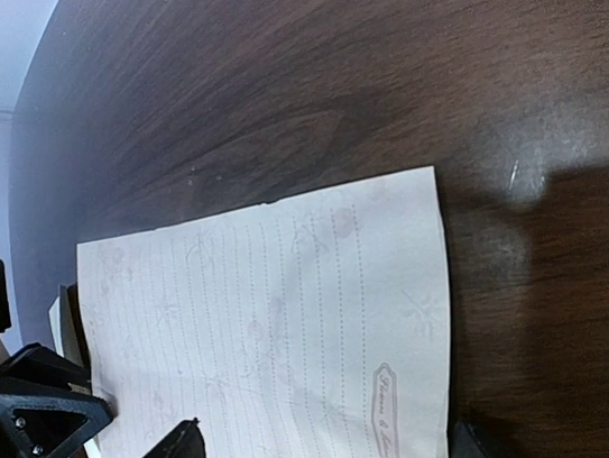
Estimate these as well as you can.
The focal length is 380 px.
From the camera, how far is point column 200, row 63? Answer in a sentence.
In this image, the depth of point column 200, row 63 is roughly 16.3 cm.

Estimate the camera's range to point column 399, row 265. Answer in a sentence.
The camera sees point column 399, row 265 at a depth of 10.0 cm.

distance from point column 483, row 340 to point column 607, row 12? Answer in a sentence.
The Euclidean distance from point column 483, row 340 to point column 607, row 12 measures 9.0 cm.

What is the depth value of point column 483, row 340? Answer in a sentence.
Along the camera's viewing axis, point column 483, row 340 is 8.6 cm out.

